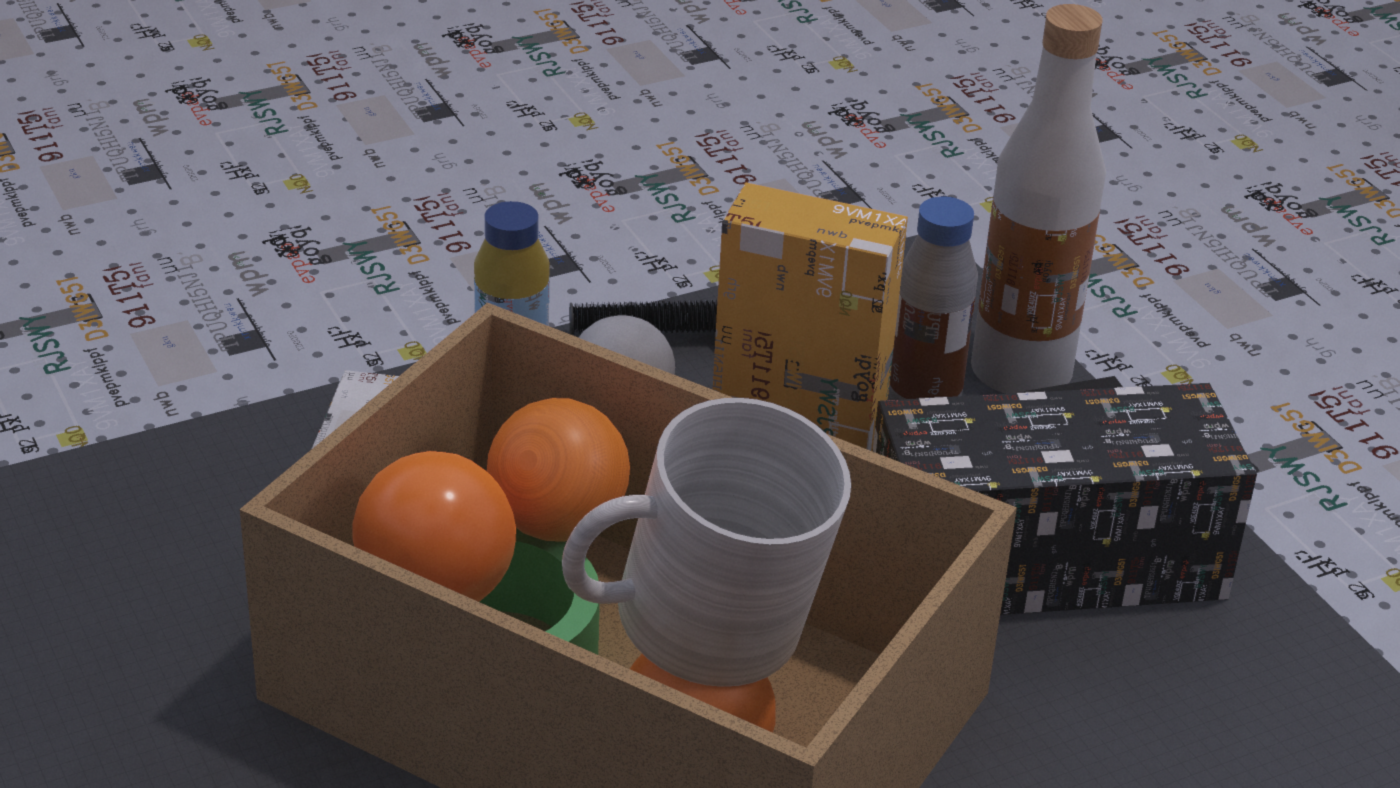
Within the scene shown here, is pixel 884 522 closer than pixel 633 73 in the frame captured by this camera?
Yes

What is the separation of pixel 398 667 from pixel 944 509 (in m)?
0.267

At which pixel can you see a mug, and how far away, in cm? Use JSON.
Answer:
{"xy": [708, 572], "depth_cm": 106.0}

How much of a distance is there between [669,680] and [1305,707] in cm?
33.4

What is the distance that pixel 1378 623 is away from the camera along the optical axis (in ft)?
7.402

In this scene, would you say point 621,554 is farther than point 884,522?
Yes

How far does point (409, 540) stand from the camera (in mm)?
1129

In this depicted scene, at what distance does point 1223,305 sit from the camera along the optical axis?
2660 mm

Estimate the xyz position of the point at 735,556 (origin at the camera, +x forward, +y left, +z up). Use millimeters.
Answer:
(1050, -15, -70)

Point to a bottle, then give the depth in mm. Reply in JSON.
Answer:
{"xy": [935, 304], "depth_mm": 1346}

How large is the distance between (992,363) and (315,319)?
1.286m

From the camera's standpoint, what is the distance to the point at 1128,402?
127.7 cm

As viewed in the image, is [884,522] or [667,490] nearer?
[667,490]

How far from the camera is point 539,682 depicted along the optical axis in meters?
1.076

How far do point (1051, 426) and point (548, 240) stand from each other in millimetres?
1501

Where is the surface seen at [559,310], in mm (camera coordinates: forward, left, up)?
(2600, 149, 89)

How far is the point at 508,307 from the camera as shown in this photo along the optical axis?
137.4 cm

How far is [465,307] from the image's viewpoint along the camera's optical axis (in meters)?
2.597

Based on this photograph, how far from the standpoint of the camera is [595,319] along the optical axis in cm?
143.1
